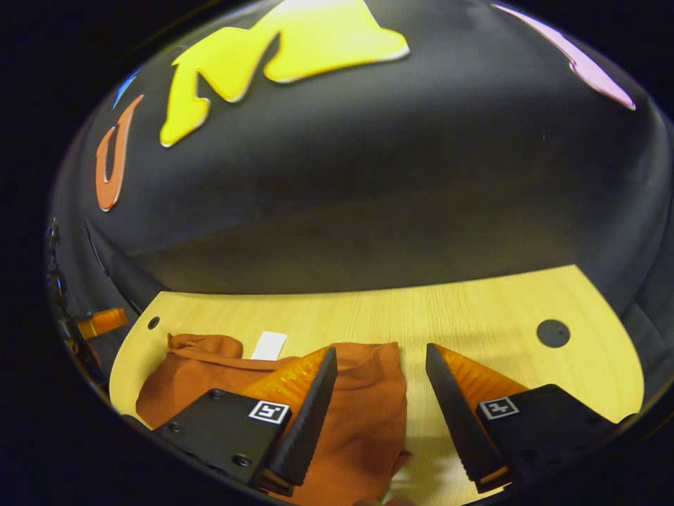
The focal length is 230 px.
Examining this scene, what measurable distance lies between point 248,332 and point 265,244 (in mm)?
165

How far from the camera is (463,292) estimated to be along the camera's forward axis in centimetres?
28.2

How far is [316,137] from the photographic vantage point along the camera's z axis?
0.213 metres

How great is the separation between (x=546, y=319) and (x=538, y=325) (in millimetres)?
19

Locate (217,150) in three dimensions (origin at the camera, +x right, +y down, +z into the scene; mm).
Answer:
(-167, -151, 240)

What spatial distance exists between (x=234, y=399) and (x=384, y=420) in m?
0.169

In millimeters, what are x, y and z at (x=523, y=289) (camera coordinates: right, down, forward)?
(269, 60, 242)

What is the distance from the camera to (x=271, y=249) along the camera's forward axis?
0.329 m

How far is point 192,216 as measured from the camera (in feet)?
1.029

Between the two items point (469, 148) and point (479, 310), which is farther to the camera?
point (479, 310)

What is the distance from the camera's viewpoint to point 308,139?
0.706 feet

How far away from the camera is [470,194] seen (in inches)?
8.54

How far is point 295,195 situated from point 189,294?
46.0 cm

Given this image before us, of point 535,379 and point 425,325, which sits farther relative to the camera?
point 425,325

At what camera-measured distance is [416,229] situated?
0.263 metres

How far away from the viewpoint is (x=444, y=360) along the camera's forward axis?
0.347 ft

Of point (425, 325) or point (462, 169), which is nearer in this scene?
point (462, 169)

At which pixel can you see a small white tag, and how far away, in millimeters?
(269, 345), 298 millimeters
